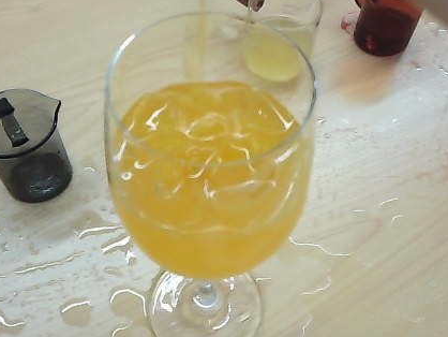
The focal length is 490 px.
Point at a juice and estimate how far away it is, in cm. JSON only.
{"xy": [209, 182], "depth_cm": 16.0}
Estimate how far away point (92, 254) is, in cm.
33.9
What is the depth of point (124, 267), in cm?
33.4
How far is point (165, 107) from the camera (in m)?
0.186
